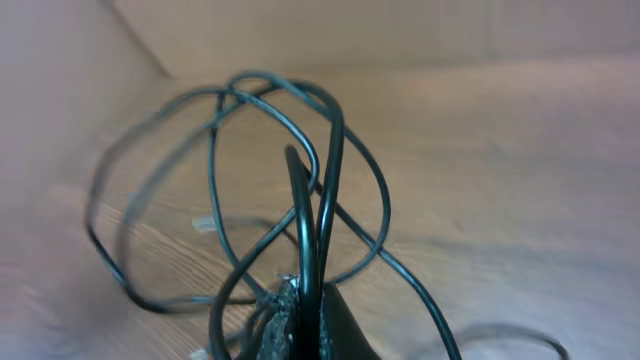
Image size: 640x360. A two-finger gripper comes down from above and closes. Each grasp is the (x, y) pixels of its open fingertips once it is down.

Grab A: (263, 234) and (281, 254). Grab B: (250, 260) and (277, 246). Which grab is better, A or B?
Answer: A

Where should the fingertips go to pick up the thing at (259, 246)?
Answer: [[258, 235], [284, 257]]

